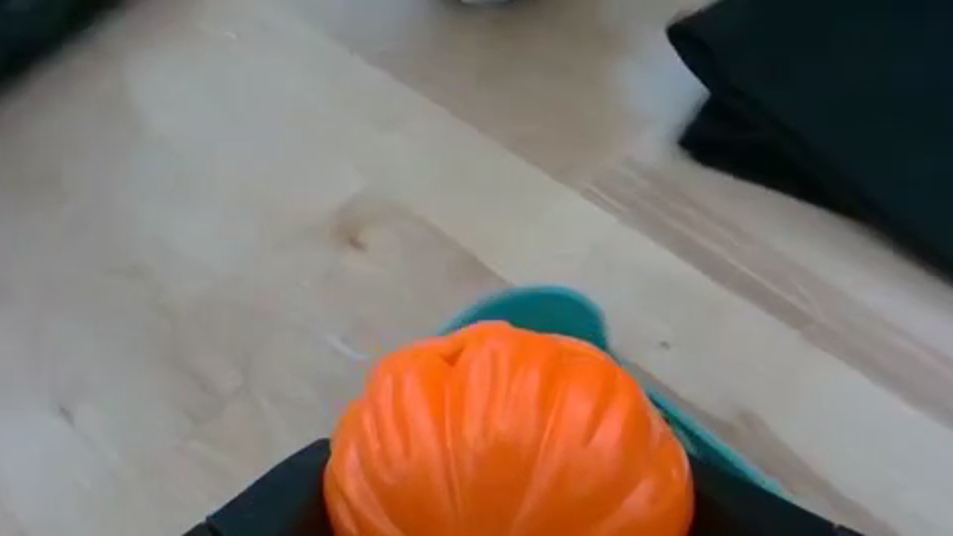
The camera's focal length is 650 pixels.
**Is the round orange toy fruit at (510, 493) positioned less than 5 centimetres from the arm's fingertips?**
Yes.

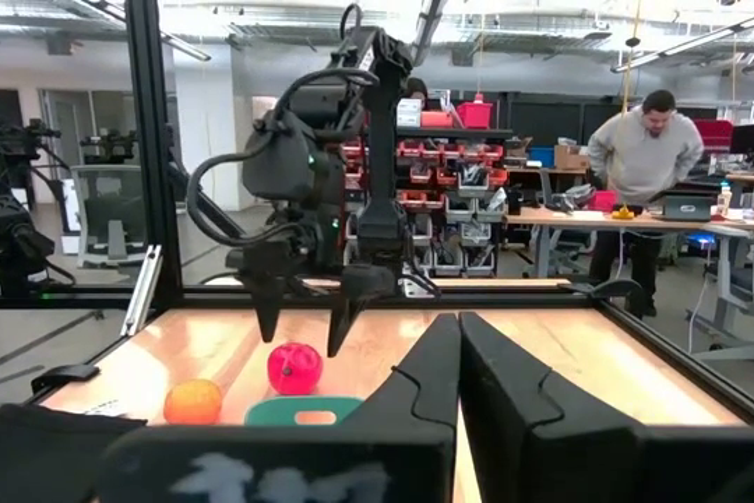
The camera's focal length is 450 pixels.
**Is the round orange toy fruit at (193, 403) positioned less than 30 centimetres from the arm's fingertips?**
No.

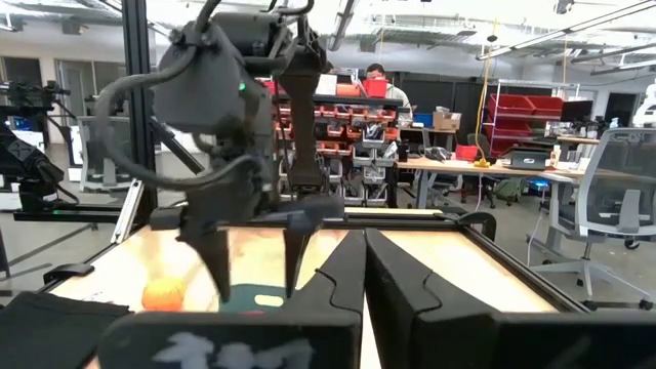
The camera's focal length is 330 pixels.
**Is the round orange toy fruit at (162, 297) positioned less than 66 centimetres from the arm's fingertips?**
Yes.

